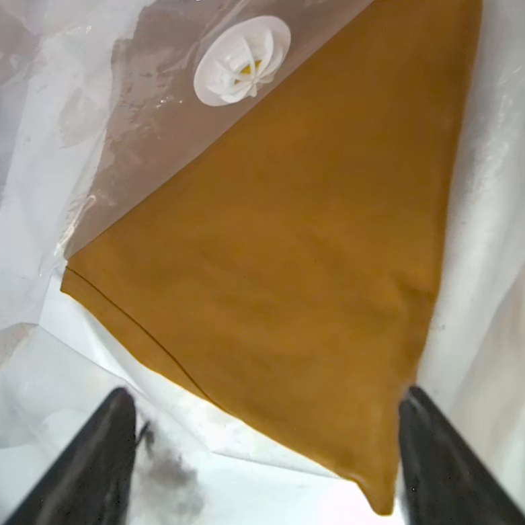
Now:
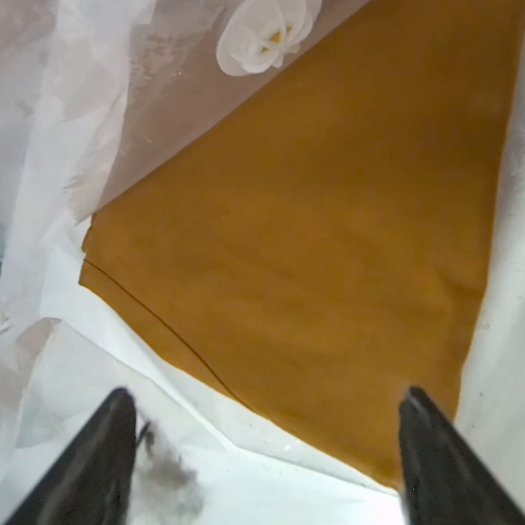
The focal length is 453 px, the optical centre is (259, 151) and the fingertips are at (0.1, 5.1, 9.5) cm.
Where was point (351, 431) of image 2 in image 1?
[314, 427]
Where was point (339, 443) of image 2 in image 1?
[303, 439]
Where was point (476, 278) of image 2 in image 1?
[428, 282]
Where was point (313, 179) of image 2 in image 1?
[283, 189]
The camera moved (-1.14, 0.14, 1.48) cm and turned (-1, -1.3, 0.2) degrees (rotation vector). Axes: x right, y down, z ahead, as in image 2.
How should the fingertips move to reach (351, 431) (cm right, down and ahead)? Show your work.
Match in image 1: (314, 427)
Lens distortion: small
With the camera's turn undone = (314, 427) rotated by (1, 1.3, -0.2) degrees = (325, 417)
Parallax in x = 325 - 351 = -26 px
Pixels from centre = 325 - 259 = 66 px
Depth = (focal length × move right - pixels from centre × move ahead) / parallax = (453 × (-1.14) - 66 × 1.48) / (-26) = (-516.42 - 97.68) / (-26) = -614.1 / (-26) = 23.6 cm
Right of the camera ≈ 4.8 cm
Down from the camera ≈ 13.6 cm
Offset = (right, down, depth) - fingertips = (4.8, 13.6, 23.6) - (0.1, 5.1, 9.5) = (4.7, 8.5, 14.1) cm
Is that point where the fingertips would close? no
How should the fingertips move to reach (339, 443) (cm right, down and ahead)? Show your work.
Match in image 1: (303, 439)
Lens distortion: small
With the camera's turn undone = (303, 439) rotated by (1, 1.3, -0.2) degrees = (314, 429)
Parallax in x = 314 - 339 = -25 px
Pixels from centre = 314 - 259 = 55 px
Depth = (focal length × move right - pixels from centre × move ahead) / parallax = (453 × (-1.14) - 55 × 1.48) / (-25) = (-516.42 - 81.4) / (-25) = -597.82 / (-25) = 23.9 cm
Right of the camera ≈ 4.2 cm
Down from the camera ≈ 14.4 cm
Offset = (right, down, depth) - fingertips = (4.2, 14.4, 23.9) - (0.1, 5.1, 9.5) = (4.1, 9.3, 14.4) cm
Is that point where the fingertips would close? no
